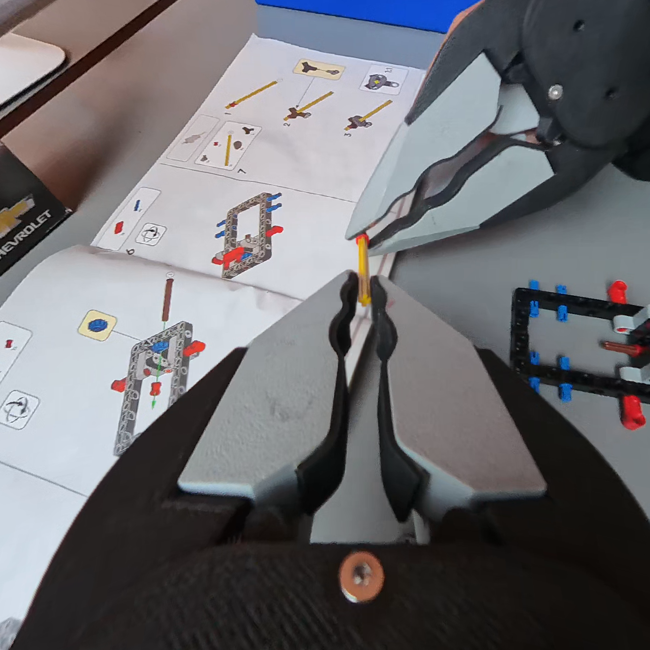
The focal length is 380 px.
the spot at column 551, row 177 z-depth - 0.167m
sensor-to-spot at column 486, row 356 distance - 0.090m
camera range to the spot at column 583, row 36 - 0.135m
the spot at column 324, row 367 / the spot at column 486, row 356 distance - 0.040m
